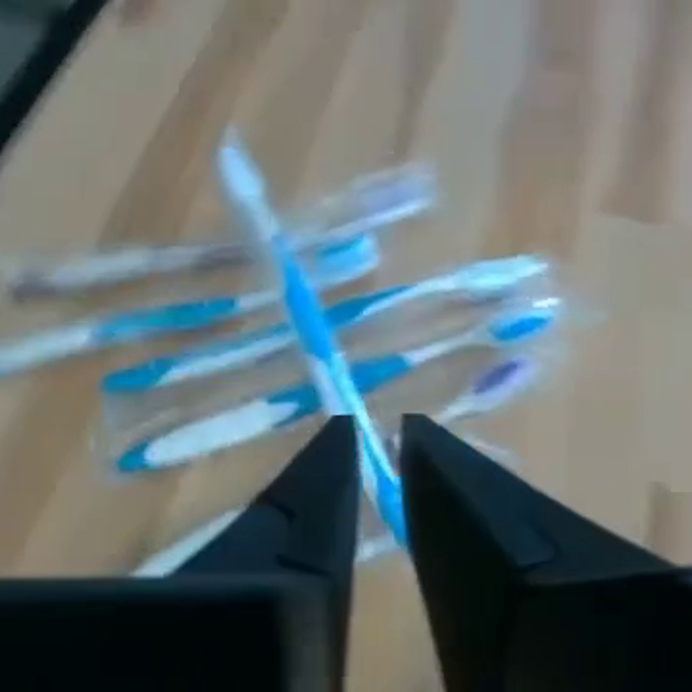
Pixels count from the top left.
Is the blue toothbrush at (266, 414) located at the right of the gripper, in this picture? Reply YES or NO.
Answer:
NO
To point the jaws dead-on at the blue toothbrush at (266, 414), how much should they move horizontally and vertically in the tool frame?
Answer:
left by 35 mm and down by 57 mm
